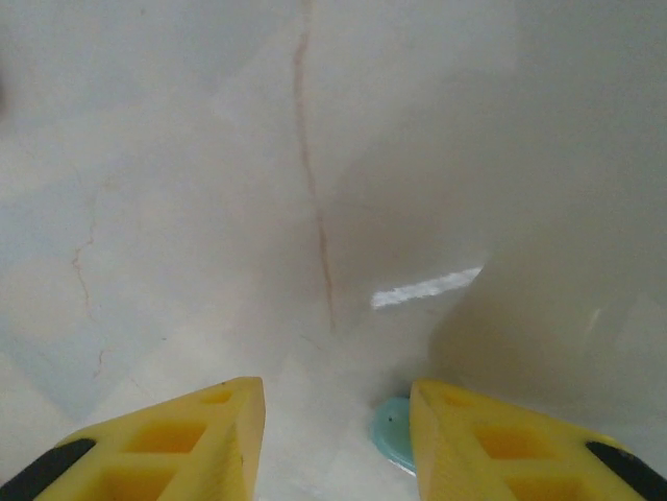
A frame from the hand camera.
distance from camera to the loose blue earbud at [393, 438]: 9.5 centimetres
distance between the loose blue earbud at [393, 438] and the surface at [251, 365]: 5.1 centimetres
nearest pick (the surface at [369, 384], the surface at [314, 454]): The surface at [369, 384]
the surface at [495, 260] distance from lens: 7.2 centimetres
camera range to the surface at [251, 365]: 12.7 centimetres
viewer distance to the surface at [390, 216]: 7.7 centimetres
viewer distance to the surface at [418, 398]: 8.6 centimetres
